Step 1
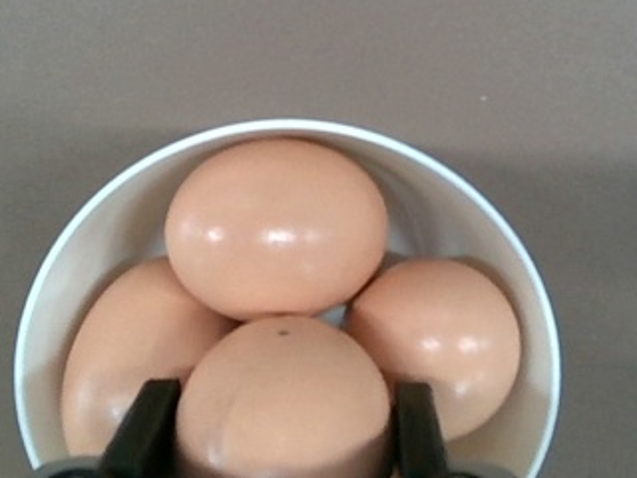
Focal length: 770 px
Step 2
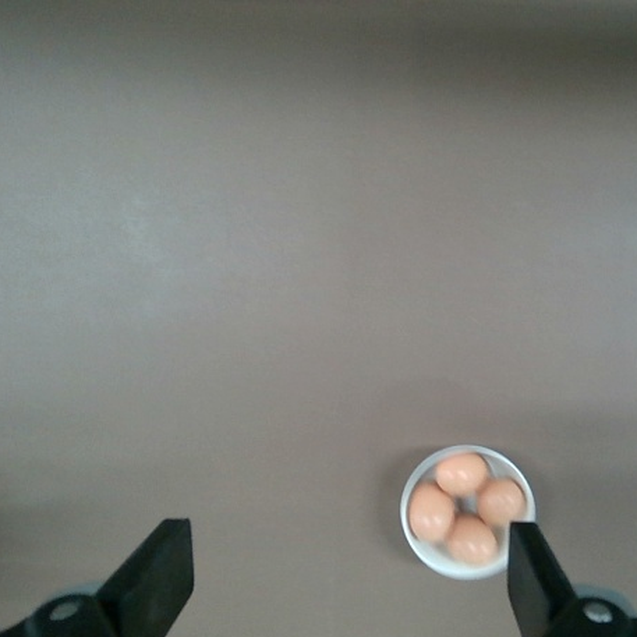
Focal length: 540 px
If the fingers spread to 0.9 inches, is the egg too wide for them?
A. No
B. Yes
B
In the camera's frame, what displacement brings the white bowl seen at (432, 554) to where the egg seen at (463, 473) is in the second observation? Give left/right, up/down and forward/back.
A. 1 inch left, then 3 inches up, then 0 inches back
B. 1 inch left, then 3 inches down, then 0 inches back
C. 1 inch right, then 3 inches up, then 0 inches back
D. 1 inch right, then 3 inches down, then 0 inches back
C
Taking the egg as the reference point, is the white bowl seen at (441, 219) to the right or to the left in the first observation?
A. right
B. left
A
